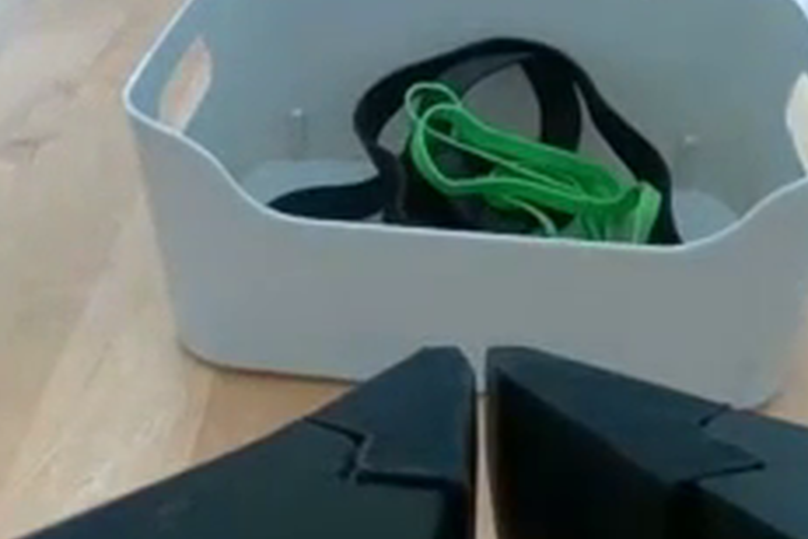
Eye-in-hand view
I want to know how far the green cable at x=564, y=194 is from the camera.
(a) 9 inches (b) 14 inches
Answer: (b)
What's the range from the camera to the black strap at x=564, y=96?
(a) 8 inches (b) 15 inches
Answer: (b)
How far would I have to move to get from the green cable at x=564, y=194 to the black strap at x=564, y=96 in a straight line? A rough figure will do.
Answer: 2 inches
